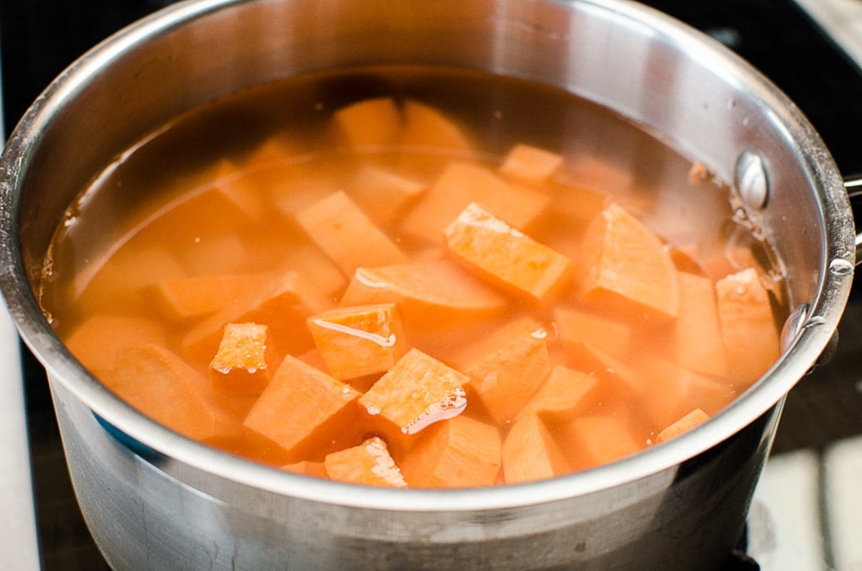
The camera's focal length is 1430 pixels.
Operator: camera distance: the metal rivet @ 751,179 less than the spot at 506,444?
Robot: No.
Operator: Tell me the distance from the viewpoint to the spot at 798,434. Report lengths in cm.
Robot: About 34.3 centimeters.
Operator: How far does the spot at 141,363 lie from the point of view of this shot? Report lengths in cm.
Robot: Estimated at 30.9 centimeters.
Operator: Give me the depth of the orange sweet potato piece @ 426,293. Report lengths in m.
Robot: The depth is 0.327 meters.
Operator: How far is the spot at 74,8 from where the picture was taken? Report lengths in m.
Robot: The spot at 74,8 sits about 0.448 meters away.
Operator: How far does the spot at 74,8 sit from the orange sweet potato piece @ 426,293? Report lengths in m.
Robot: About 0.186 meters apart.
